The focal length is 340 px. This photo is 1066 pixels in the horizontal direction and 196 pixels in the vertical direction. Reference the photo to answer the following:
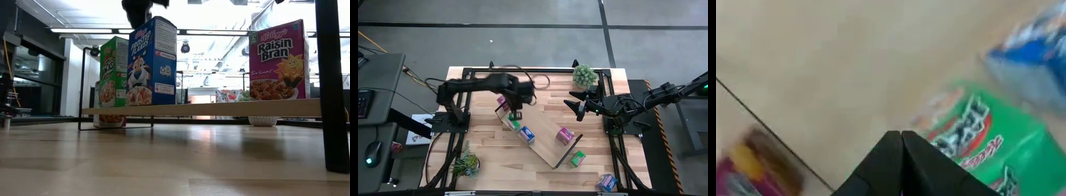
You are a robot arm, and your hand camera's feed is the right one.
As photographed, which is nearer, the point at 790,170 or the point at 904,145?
the point at 904,145

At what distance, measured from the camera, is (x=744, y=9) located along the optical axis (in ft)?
0.806

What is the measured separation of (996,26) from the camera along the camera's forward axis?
0.865 ft

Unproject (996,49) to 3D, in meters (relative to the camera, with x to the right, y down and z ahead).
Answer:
(0.079, -0.037, 0.258)

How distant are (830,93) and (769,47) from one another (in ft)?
0.193

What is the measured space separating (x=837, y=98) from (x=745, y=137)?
0.087 metres

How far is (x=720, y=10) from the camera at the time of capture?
0.287 m

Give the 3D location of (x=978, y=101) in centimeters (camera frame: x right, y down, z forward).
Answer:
(5.4, 0.2, 21.3)

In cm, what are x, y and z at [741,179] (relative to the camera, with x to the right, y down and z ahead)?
(-10.6, 5.7, 23.3)

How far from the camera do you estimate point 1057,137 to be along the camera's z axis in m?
0.334

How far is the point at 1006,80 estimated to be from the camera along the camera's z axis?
25.5cm

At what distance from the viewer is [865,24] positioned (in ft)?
0.835

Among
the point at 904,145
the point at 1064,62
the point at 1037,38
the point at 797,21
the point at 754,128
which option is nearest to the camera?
the point at 904,145

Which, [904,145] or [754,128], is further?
[754,128]

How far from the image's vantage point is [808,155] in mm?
270

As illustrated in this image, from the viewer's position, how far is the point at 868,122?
0.269 m

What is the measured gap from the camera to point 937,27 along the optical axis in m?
0.260

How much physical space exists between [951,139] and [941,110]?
40mm

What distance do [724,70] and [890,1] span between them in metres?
0.138

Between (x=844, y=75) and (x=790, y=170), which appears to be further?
(x=790, y=170)

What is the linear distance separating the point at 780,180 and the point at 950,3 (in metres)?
0.197

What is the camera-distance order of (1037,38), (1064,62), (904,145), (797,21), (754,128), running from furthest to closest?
(754,128) > (797,21) > (1037,38) > (1064,62) > (904,145)

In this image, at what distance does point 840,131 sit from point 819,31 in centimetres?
8.0
